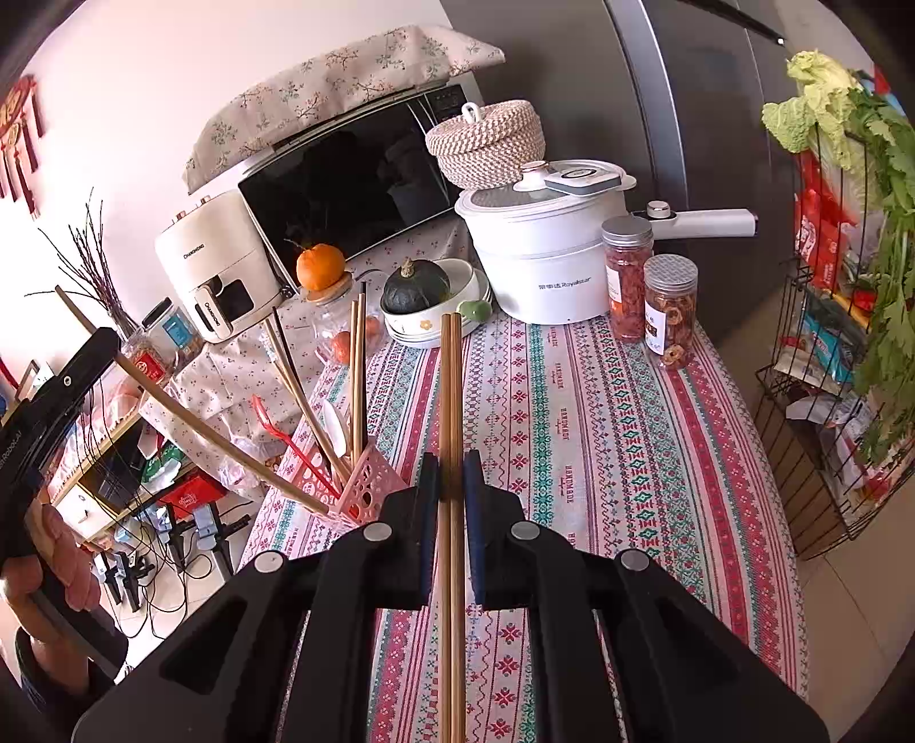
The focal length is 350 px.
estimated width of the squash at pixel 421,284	0.095 m.
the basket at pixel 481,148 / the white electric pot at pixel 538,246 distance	0.159 m.
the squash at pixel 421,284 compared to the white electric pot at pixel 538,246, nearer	The white electric pot.
